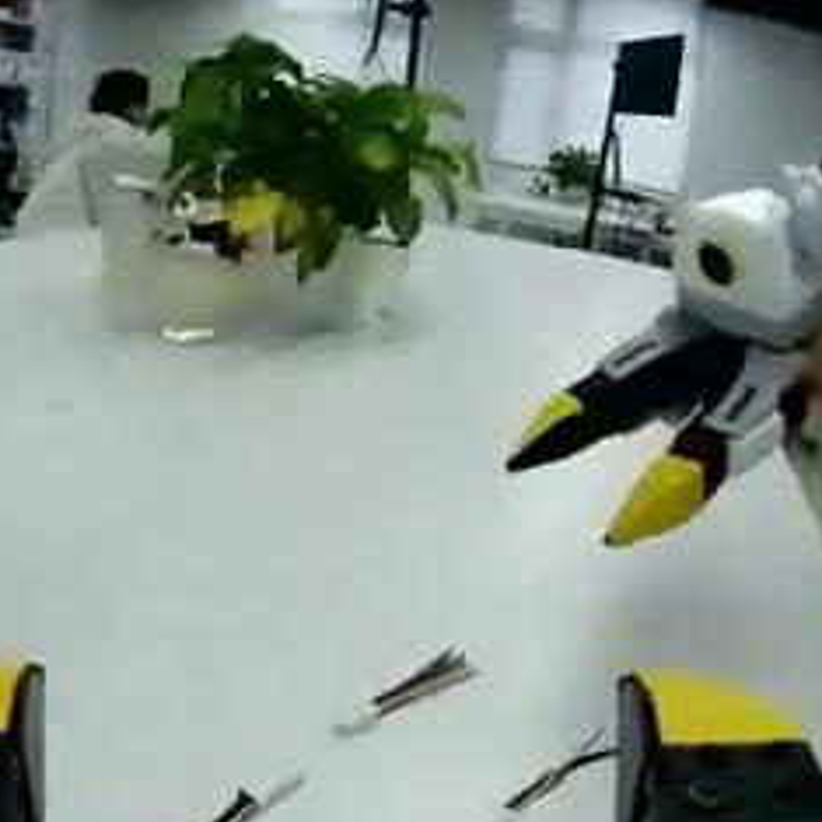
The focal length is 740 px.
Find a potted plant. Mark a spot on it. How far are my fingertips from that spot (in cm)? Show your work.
Where the fingertips would meet: at (329, 619), depth ≈ 12.4 cm
Potted plant: at (295, 166), depth ≈ 75.4 cm
Ahead = object depth - fingertip depth = 75.4 - 12.4 = 63.0 cm
Right of the fingertips ≈ -4.7 cm
Down from the fingertips ≈ -22.5 cm
Straight-line distance = √(ahead² + right² + down²) = √(63.0² + (-4.7)² + (-22.5)²) = 67.1 cm
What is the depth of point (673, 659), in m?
0.332
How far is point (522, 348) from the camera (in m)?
0.883
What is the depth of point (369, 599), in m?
0.369
